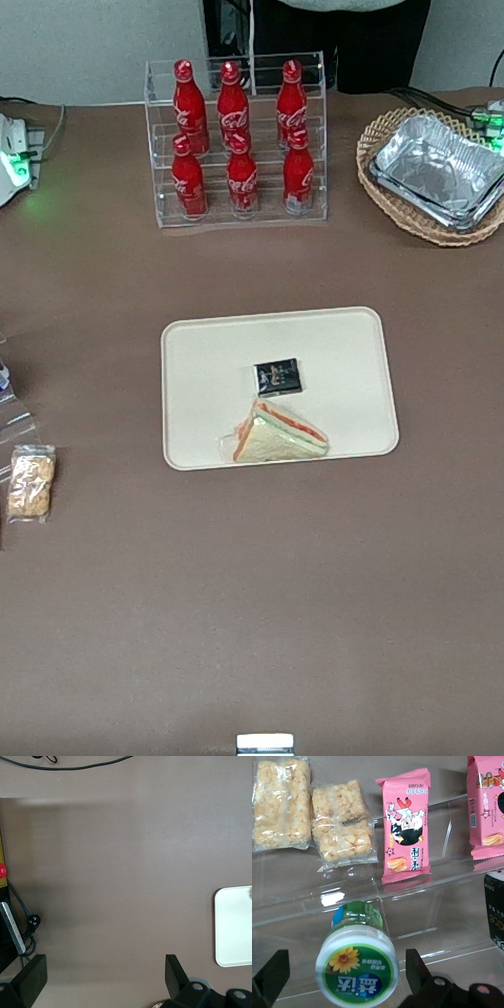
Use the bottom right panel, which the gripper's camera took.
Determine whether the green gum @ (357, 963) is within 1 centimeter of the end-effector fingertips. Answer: No.
